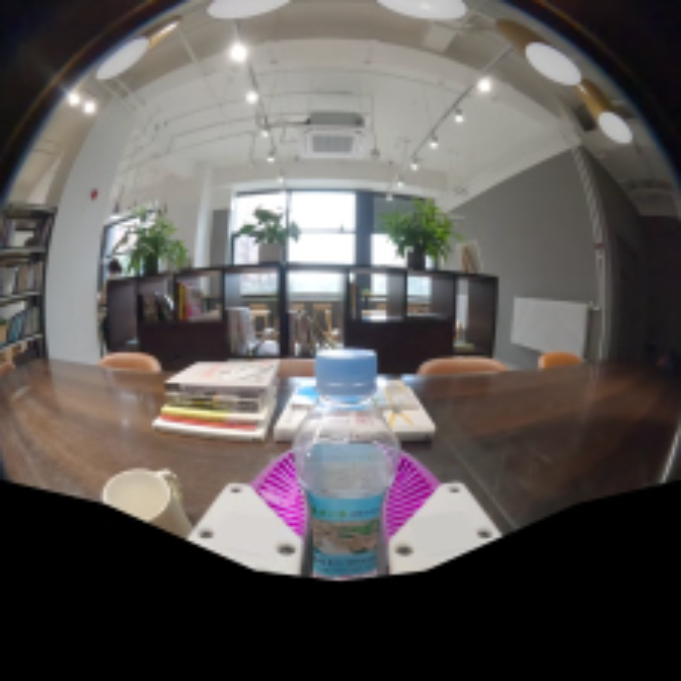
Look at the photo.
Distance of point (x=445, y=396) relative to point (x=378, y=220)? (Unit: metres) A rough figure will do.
Approx. 6.5 m

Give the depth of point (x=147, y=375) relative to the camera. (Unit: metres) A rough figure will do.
Approx. 0.7 m

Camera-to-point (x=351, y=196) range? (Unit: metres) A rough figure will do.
Approx. 6.1 m

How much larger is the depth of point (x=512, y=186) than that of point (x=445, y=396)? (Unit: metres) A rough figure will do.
Approx. 2.5 m

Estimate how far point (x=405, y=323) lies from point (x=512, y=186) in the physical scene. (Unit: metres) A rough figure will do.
Approx. 3.8 m

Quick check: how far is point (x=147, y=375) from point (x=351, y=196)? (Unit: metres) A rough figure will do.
Approx. 6.7 m

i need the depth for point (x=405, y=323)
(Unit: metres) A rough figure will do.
Approx. 1.7 m

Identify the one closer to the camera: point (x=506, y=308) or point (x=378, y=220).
Point (x=506, y=308)

